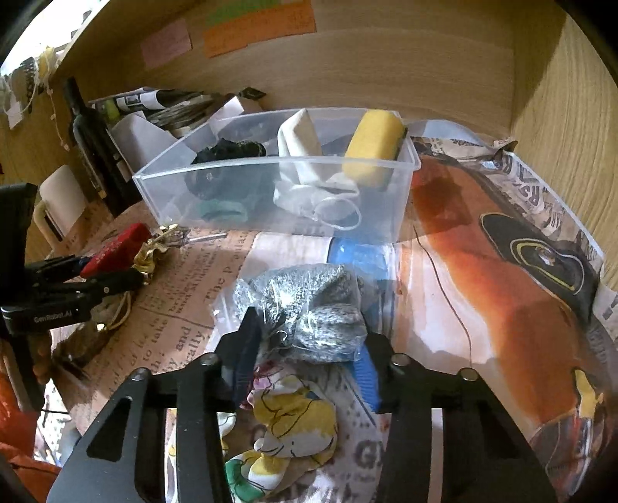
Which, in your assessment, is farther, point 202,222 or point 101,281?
point 202,222

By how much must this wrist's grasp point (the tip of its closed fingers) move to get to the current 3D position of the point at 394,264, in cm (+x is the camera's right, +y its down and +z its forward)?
(6.4, -3.1, 3.2)

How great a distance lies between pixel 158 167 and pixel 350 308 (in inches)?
9.52

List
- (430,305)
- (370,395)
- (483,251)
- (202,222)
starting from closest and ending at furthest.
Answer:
(370,395) → (430,305) → (483,251) → (202,222)

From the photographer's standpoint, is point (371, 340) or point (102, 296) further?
point (102, 296)

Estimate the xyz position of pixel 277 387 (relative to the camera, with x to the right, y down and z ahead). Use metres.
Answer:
(-0.012, 0.060, 0.097)

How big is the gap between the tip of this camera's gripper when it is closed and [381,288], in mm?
56

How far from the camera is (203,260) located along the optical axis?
0.194 m

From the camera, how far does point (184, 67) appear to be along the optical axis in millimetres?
314

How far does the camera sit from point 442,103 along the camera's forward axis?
0.865 feet

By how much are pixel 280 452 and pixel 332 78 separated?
42.3 cm

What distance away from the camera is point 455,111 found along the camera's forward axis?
26.3cm

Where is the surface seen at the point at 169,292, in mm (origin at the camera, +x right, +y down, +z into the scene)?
(-109, 29, 172)

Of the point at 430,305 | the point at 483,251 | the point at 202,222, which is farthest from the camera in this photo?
the point at 202,222

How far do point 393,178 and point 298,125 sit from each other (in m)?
0.094

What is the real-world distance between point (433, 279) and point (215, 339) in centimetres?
14.9

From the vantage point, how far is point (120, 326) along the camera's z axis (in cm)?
14.9

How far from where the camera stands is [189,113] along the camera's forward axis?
11.71 inches

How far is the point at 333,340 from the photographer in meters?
0.097

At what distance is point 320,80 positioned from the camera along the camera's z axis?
0.302m

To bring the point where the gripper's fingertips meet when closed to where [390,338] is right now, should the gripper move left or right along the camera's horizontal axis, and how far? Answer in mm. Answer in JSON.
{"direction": "right", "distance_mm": 47}

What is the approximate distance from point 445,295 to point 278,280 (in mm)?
105

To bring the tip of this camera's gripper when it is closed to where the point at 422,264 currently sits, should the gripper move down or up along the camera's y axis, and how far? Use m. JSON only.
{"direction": "up", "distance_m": 0.031}

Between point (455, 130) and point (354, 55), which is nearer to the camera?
point (354, 55)

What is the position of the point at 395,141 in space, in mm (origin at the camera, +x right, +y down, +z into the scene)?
(69, -86, 155)

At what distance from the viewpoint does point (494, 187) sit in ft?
0.713
